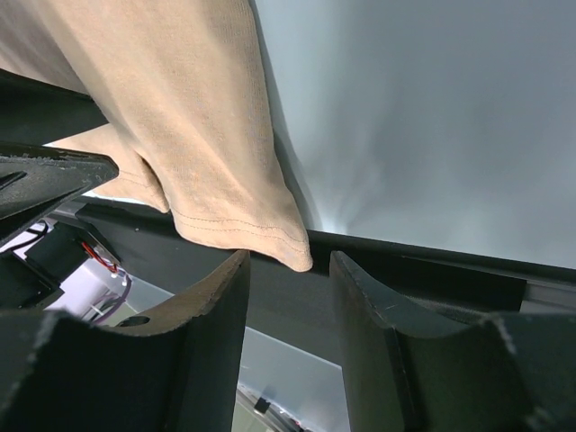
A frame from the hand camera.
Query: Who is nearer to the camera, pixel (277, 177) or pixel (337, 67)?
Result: pixel (337, 67)
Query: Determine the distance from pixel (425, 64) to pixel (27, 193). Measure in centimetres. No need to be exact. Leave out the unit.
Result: 17
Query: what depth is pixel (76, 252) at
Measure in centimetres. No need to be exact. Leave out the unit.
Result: 46
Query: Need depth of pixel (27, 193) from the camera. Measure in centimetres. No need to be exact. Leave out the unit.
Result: 15
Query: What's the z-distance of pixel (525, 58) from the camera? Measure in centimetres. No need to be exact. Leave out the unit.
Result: 8
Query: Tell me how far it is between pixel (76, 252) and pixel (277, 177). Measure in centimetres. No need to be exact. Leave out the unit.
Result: 42
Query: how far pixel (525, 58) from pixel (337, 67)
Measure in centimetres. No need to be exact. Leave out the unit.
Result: 5
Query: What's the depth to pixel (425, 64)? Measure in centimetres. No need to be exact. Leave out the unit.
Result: 10
